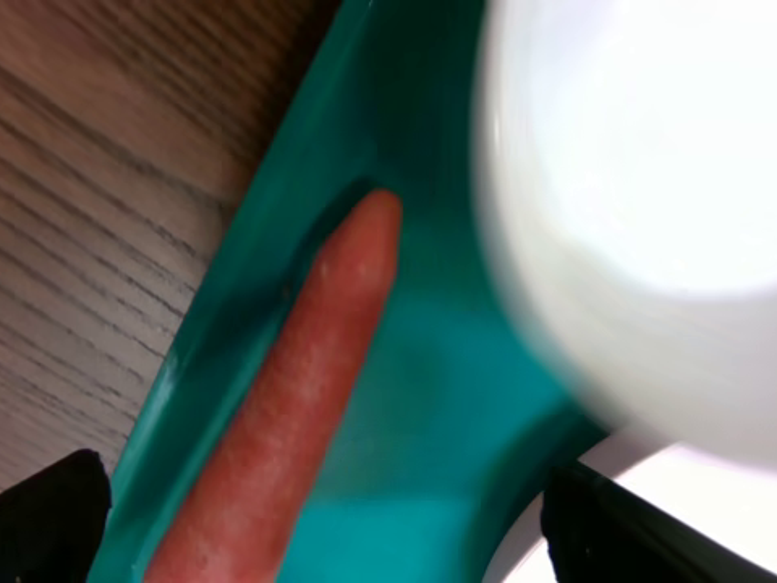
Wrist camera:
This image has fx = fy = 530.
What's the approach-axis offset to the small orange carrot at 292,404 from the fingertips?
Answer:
I'd say 0.019 m.
